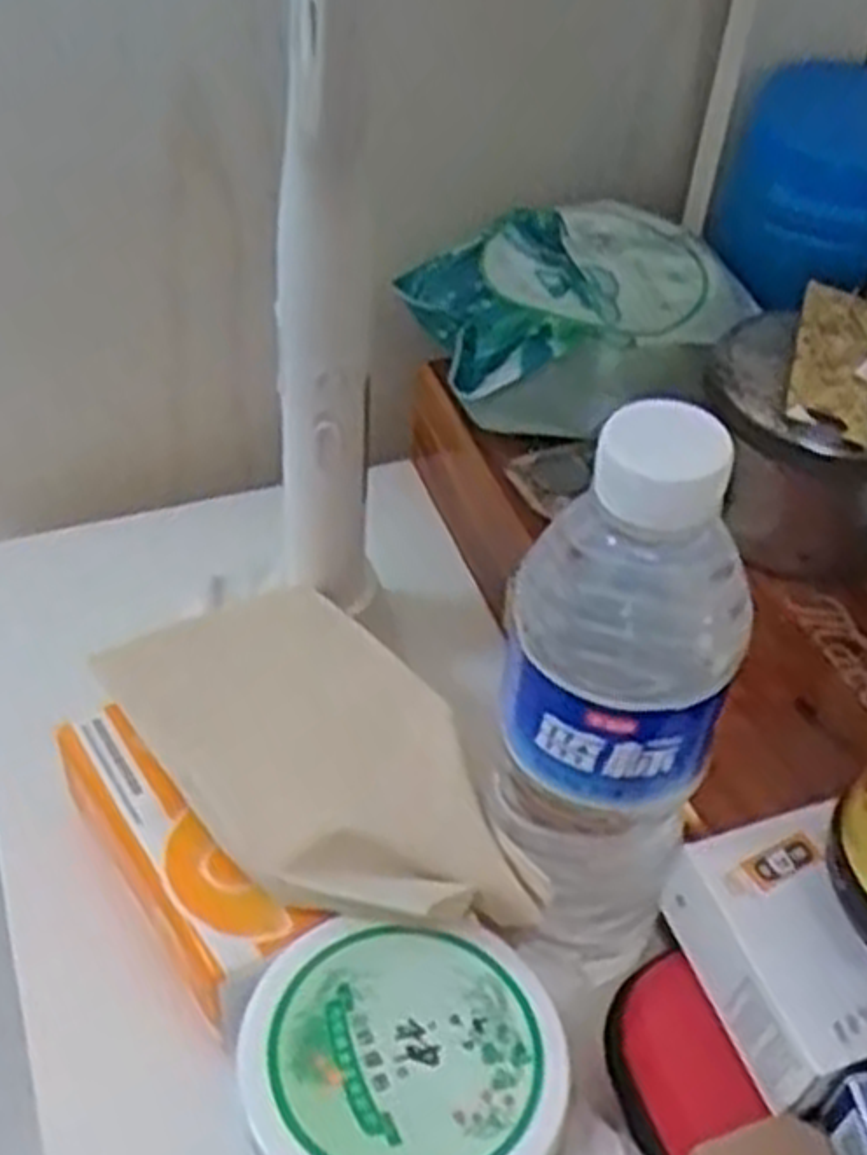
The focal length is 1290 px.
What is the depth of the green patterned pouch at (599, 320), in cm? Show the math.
Opposite edges: (404, 304), (757, 304)
Real size ≈ 15.0 cm
Apparent size = 757 - 404 = 353 px
Distance from the camera = focal length × real size / apparent size = 1290 × 15.0 / 353 = 54.8 cm
